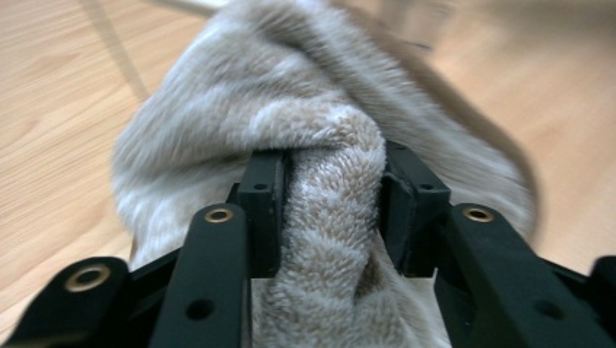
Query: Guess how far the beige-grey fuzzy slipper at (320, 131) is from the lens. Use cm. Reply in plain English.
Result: Measured from the camera, the beige-grey fuzzy slipper at (320, 131) is 8.5 cm away.
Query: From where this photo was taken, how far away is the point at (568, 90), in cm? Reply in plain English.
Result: The point at (568, 90) is at a depth of 22.1 cm.
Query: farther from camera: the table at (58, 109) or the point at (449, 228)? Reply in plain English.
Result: Seen from the camera, of the table at (58, 109) and the point at (449, 228) the further one is the table at (58, 109).
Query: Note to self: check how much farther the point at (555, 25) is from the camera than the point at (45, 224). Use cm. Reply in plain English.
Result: Seen from the camera, the point at (555, 25) lies further off than the point at (45, 224) by about 9.9 cm.
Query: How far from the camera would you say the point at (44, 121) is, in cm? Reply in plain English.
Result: The estimated depth of the point at (44, 121) from the camera is 21.7 cm.
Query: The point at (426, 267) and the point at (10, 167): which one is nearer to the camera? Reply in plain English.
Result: Looking at the point at (426, 267) and the point at (10, 167), the camera sits closer to the point at (426, 267).
